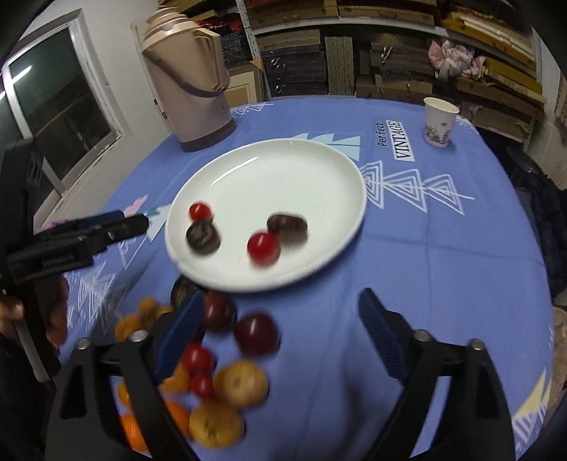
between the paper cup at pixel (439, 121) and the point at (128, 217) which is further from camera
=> The paper cup at pixel (439, 121).
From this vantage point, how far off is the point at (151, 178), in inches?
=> 17.3 in.
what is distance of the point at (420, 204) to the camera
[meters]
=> 0.242 m.
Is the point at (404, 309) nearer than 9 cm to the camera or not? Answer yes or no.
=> No.
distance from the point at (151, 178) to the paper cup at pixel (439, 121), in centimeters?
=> 61.7 cm.
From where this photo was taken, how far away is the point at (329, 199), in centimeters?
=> 26.8 cm.
